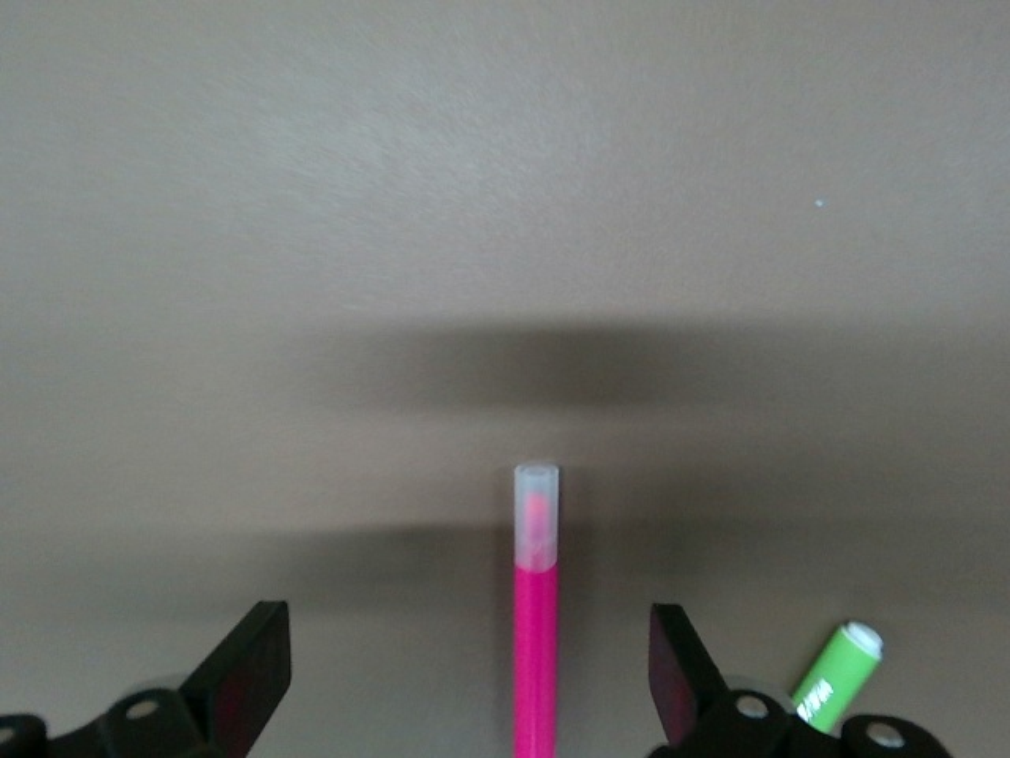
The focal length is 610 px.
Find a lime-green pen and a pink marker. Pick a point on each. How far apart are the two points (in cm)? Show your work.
Lime-green pen: at (837, 675), depth ~ 22.1 cm
Pink marker: at (535, 634), depth ~ 22.3 cm
Difference in the image plane ~ 11.1 cm
Depth difference = 22.3 - 22.1 = 0.2 cm
Total distance = sqrt(difference in the image plane**2 + depth difference**2) = sqrt(11.1**2 + 0.2**2) = 11.1 cm
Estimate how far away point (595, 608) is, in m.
0.229
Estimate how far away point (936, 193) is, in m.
0.197
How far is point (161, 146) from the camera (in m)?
0.195
